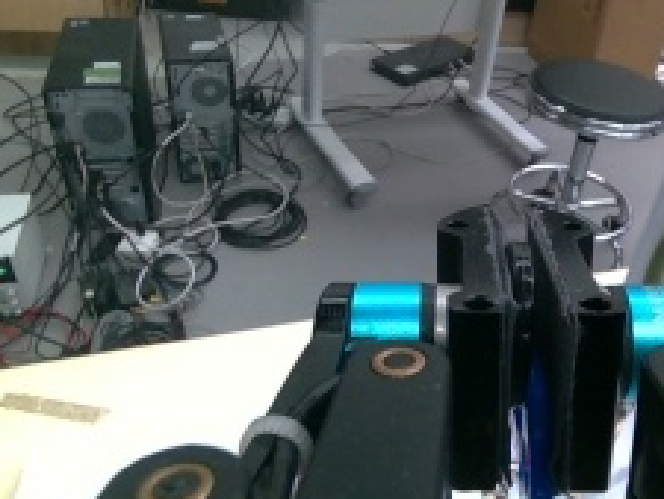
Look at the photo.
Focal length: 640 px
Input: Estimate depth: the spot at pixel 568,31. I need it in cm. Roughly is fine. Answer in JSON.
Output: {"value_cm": 227}
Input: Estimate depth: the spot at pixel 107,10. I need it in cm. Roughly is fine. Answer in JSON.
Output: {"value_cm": 219}
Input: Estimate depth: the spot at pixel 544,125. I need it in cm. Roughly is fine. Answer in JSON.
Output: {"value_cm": 211}
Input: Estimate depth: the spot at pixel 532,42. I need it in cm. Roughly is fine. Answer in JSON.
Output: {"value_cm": 257}
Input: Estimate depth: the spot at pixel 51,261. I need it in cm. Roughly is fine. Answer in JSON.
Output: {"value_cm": 151}
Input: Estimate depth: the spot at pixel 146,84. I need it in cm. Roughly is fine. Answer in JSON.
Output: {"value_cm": 164}
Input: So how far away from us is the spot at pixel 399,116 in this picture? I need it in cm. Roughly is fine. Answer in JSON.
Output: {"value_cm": 211}
